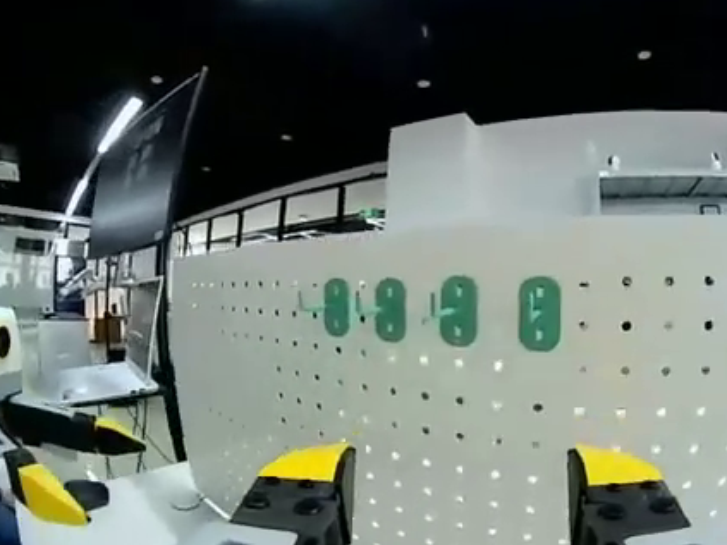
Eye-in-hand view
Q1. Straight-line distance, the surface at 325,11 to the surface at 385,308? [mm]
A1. around 2421 millimetres

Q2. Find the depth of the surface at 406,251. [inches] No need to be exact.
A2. around 10 inches

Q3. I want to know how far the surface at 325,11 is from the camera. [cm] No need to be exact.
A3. around 193 centimetres

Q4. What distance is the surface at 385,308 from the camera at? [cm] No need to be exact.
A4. around 26 centimetres

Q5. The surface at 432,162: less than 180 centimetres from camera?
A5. no

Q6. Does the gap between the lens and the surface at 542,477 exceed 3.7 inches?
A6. yes

